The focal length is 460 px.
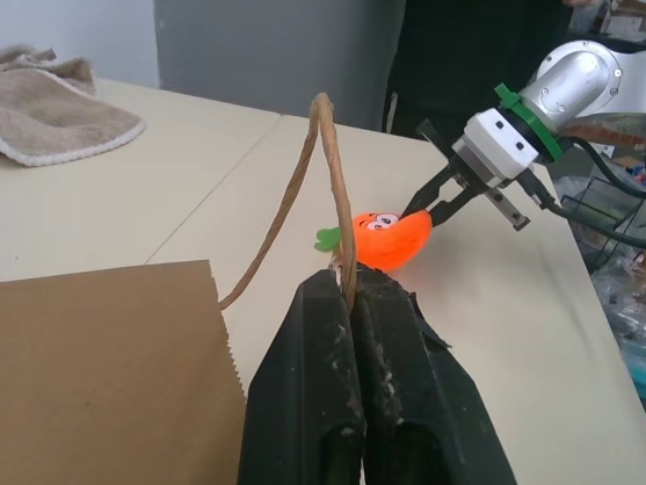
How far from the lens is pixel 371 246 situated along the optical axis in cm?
37.0

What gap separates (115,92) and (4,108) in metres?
0.201

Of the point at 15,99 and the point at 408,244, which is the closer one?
the point at 408,244

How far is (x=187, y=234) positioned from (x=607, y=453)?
0.357 metres

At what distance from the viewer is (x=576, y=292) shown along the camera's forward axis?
414 mm

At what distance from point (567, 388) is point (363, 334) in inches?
12.52

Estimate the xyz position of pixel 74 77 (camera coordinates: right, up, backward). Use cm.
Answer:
(-35.2, 23.5, -63.3)

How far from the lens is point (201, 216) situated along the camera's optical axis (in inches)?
17.37

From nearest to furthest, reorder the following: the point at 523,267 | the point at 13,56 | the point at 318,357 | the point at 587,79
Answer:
the point at 318,357 → the point at 587,79 → the point at 523,267 → the point at 13,56

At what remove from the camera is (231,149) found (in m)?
0.572

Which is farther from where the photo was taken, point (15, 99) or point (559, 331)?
point (15, 99)

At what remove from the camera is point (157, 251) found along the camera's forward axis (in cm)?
39.0

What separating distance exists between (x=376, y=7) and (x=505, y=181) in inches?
26.71

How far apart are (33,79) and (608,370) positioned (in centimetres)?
67.4

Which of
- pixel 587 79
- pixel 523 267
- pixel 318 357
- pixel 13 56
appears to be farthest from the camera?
pixel 13 56

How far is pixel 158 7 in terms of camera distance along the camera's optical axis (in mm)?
888

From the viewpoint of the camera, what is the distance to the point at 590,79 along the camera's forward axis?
12.77 inches

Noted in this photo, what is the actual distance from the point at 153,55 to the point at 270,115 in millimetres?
405

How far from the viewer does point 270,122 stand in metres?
0.657

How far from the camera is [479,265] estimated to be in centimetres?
42.6

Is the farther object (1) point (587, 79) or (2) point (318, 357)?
(1) point (587, 79)

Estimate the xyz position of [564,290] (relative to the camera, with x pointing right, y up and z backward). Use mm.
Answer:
(217, -44, -415)

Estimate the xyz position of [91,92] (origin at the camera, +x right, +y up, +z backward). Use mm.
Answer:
(-335, 218, -648)
